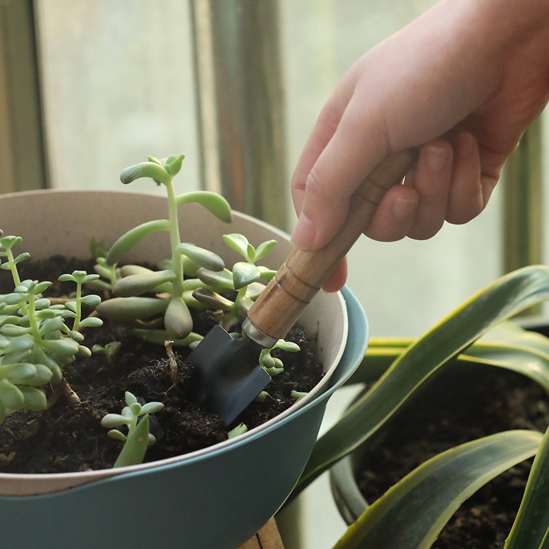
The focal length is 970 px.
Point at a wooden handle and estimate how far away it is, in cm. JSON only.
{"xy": [329, 256], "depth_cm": 42.5}
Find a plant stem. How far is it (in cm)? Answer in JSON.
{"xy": [174, 241], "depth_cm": 47.3}
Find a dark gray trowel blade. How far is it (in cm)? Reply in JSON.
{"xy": [227, 373], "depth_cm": 43.4}
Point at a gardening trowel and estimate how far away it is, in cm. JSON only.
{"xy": [284, 303], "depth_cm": 42.2}
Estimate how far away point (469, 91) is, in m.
0.423
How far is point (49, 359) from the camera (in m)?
0.390
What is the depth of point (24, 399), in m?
0.380
